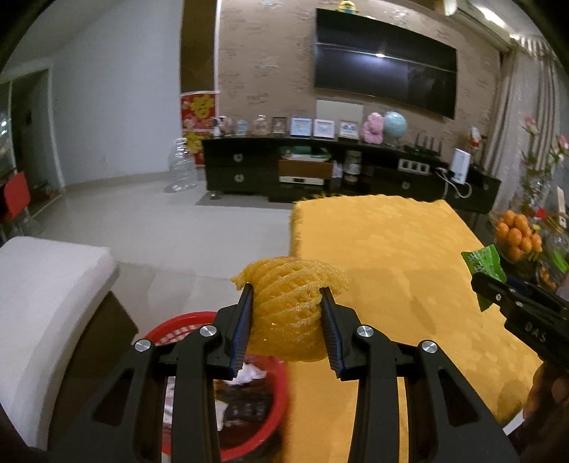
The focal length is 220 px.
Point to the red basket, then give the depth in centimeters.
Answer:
(270, 420), 15.8 centimeters

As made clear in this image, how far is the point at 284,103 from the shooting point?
148.2 cm

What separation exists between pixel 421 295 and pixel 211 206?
52.93 inches

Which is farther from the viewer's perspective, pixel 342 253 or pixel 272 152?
pixel 272 152

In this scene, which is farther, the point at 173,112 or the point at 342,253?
the point at 173,112

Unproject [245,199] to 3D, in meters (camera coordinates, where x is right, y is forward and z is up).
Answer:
(-0.274, 1.496, 0.259)

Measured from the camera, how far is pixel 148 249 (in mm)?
1032

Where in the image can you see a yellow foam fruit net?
(289, 313)

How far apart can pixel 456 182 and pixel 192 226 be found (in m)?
1.806

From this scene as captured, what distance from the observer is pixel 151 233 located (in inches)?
45.34

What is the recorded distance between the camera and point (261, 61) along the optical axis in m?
1.289

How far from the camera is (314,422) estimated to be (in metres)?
0.171

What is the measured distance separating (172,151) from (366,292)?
178.2 centimetres

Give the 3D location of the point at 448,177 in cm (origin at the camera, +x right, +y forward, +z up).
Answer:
(116.7, 121.5, 42.5)

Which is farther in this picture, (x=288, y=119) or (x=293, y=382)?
(x=288, y=119)

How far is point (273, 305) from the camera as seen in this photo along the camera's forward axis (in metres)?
0.098

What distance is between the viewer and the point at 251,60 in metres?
1.280

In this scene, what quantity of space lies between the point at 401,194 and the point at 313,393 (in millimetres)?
1397

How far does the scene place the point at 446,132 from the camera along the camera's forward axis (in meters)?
1.415
